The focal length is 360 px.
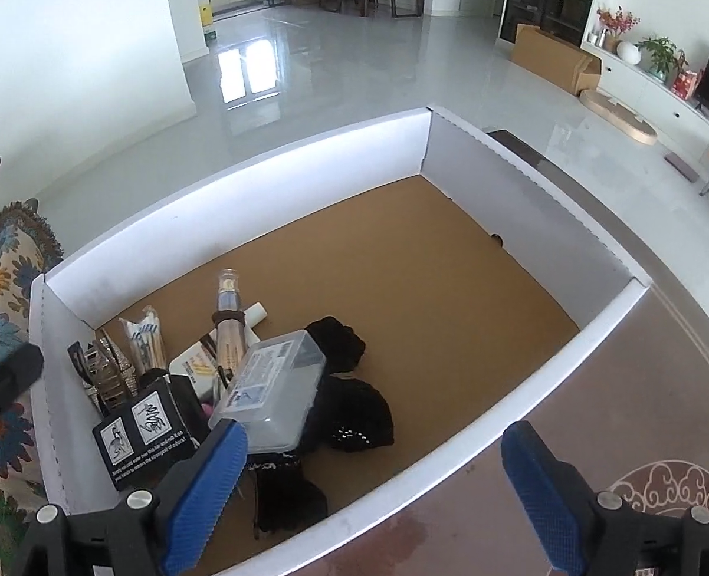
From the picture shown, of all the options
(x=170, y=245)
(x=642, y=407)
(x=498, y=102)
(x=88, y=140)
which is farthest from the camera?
(x=498, y=102)

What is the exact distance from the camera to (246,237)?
40.7 cm

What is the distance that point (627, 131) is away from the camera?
1.719 m

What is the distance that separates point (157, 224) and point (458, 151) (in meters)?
0.337

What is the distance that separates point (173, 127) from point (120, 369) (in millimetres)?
1931

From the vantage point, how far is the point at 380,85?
194.6 cm

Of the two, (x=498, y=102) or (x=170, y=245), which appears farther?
(x=498, y=102)

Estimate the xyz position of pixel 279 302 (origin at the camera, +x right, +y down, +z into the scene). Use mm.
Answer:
(-74, 13, 353)

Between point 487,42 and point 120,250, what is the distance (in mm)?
3567

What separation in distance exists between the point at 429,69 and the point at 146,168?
73.40 inches

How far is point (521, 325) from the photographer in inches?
12.87

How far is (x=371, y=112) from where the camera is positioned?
1720 mm

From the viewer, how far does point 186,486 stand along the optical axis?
0.233 feet

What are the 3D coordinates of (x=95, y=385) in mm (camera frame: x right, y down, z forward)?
(-241, 82, 265)

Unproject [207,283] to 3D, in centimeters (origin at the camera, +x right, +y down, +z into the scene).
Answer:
(-16.0, -0.8, 37.5)

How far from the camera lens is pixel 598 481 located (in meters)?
0.233

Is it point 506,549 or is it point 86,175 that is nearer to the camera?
point 506,549

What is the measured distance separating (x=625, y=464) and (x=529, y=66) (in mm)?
2864

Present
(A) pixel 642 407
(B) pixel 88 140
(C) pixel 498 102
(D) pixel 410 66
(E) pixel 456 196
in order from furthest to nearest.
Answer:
(D) pixel 410 66
(C) pixel 498 102
(B) pixel 88 140
(E) pixel 456 196
(A) pixel 642 407

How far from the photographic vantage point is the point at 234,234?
399 mm

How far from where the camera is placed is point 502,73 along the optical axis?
2163 mm

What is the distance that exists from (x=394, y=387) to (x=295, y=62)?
2.671m
